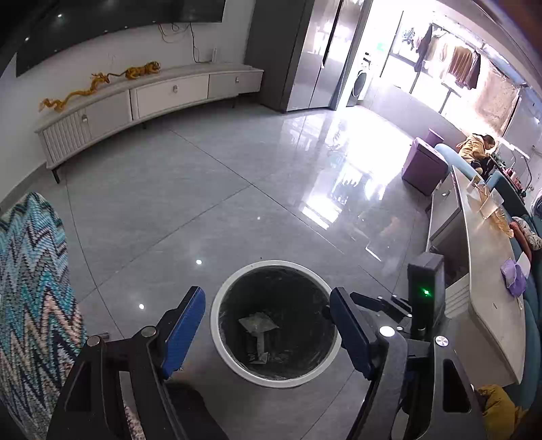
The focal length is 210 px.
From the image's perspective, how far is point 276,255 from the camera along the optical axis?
29.45 inches

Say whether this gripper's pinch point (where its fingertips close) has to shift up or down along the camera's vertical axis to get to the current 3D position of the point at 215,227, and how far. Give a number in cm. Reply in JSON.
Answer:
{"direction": "up", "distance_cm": 6.7}

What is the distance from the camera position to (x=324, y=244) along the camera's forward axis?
2.682 ft

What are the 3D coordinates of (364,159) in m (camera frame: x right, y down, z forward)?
(0.741, -0.583, 1.404)

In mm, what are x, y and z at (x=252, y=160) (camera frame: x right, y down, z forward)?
(-83, -410, 1086)

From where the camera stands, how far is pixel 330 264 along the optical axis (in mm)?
764

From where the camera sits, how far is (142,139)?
1.080 m

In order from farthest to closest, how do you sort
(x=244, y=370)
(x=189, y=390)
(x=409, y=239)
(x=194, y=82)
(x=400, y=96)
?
(x=400, y=96) → (x=194, y=82) → (x=409, y=239) → (x=189, y=390) → (x=244, y=370)

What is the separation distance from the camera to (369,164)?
1.381m

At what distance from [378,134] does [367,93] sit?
1.532 meters

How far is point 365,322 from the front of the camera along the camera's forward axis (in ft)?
0.248

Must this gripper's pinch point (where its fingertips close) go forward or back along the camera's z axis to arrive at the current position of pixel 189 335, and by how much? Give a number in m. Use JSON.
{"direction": "back", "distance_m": 0.050}

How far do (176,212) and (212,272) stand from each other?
0.310 m

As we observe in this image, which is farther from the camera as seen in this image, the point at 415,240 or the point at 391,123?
the point at 391,123

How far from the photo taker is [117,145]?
101.7 centimetres

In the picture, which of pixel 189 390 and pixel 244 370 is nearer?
pixel 244 370

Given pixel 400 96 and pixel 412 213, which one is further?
pixel 400 96

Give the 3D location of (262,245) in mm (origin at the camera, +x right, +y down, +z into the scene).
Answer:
(-20, 35, 762)

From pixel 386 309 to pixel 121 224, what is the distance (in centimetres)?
89.3

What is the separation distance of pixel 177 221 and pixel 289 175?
0.613m

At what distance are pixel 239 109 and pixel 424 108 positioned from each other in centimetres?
305.0

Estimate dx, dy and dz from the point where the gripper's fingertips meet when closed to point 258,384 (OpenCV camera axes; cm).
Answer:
(-1.4, 20.3, 14.1)

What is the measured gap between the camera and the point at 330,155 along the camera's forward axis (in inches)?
51.73

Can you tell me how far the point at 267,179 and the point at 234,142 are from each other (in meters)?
0.402

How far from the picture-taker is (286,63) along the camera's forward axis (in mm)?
1287

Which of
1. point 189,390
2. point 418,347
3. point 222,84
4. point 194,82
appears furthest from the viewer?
point 222,84

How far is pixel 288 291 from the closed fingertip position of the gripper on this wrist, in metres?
0.347
